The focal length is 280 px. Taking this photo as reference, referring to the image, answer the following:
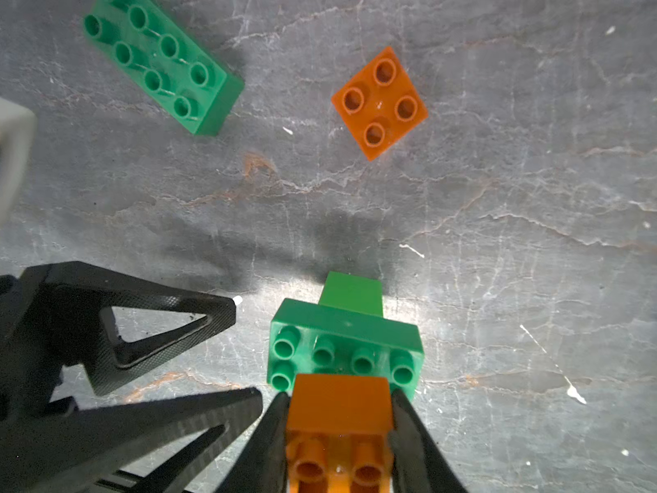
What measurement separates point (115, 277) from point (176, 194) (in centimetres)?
5.4

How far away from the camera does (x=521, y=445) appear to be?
0.595ft

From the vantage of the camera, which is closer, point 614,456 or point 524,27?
point 524,27

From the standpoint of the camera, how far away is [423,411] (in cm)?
18.5

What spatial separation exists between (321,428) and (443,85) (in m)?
0.143

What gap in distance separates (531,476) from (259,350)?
0.207 m

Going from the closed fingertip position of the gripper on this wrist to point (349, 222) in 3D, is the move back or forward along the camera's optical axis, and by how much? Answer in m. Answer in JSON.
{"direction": "forward", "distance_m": 0.061}

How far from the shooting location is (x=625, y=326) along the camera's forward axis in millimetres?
148

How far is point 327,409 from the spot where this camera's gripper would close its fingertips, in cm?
1.5

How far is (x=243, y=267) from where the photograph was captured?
0.175 m

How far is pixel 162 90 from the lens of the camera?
12.9 cm

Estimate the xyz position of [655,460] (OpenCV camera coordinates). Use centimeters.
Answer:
(21.1, 12.9, 16.9)

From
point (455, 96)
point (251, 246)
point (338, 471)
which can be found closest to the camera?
point (338, 471)

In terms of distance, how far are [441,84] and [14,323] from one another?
0.194 meters

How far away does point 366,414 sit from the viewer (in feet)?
0.266

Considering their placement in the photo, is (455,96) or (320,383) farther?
(455,96)

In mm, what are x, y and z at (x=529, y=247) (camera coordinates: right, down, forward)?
(109, 0, 144)

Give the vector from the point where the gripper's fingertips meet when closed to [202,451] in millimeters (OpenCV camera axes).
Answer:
(-52, 22, 12)

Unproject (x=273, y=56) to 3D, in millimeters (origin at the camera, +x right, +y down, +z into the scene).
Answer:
(-27, -88, 138)

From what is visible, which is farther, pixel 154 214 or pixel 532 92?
pixel 154 214

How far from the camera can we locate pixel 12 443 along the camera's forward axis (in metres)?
0.072

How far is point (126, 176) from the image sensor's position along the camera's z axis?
16.9 centimetres

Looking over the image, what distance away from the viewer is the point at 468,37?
0.123 metres

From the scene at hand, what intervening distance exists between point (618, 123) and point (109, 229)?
285 millimetres

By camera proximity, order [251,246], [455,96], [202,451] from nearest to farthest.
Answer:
1. [202,451]
2. [455,96]
3. [251,246]

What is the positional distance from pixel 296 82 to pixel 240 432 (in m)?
0.152

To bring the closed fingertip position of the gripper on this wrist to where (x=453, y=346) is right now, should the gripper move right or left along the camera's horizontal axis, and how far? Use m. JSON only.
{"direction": "right", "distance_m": 0.073}
